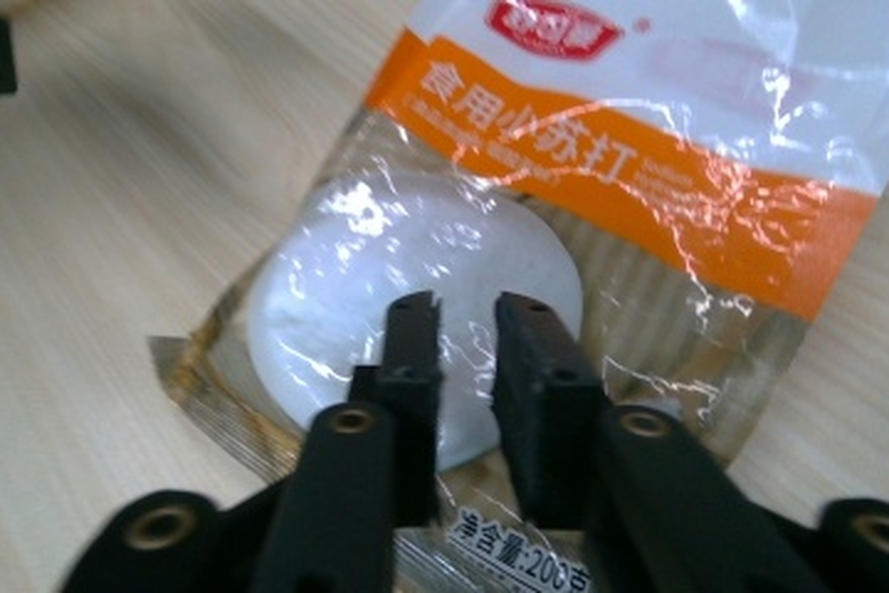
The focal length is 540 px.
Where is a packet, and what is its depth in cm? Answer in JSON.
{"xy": [621, 159], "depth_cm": 15.5}
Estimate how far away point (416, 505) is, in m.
0.08
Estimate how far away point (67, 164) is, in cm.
22.1
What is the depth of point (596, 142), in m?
0.16
